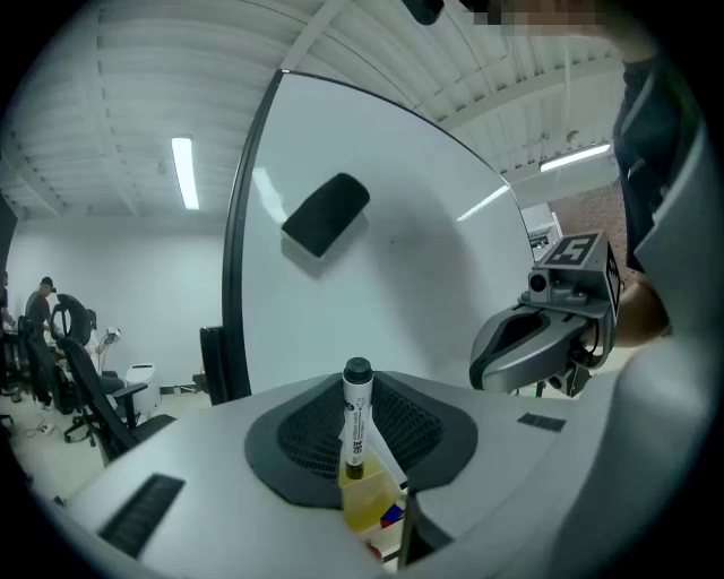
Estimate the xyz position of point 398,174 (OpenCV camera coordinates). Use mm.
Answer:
(75, -208, 283)

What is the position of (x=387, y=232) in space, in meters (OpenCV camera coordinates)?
(0.043, -0.079, 0.246)

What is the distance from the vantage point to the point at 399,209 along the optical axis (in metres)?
0.266

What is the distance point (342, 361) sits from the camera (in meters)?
0.188

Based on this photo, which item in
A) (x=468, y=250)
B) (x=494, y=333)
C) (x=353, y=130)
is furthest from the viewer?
(x=468, y=250)

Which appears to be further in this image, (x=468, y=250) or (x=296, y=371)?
(x=468, y=250)

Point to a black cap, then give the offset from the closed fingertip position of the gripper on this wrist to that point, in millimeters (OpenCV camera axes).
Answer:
(359, 370), offset (-8, -1, -13)

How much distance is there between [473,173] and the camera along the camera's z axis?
0.463m

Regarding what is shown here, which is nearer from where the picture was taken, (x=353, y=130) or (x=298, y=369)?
(x=298, y=369)

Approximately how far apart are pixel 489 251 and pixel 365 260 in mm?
388

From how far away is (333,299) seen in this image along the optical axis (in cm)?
19.6

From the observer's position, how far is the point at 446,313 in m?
0.275

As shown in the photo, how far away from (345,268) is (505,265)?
519 millimetres

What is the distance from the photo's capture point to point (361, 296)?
0.693ft

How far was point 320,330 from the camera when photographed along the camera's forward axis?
18.4 centimetres

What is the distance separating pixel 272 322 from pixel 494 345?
0.210 m

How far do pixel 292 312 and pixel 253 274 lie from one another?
0.058 m

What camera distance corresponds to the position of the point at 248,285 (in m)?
0.159
